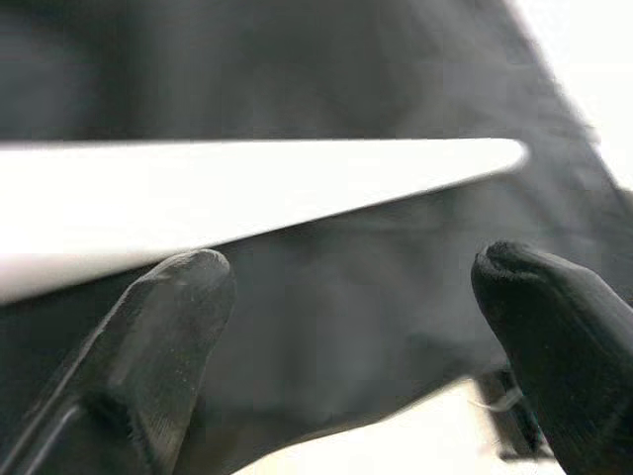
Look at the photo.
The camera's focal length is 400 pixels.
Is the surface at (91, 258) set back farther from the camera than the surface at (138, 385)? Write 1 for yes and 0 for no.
1

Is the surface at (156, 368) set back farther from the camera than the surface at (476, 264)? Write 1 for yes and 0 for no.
0

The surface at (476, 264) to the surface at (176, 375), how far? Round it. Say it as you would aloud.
Seven centimetres.

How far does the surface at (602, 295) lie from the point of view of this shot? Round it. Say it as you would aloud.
Seven centimetres.

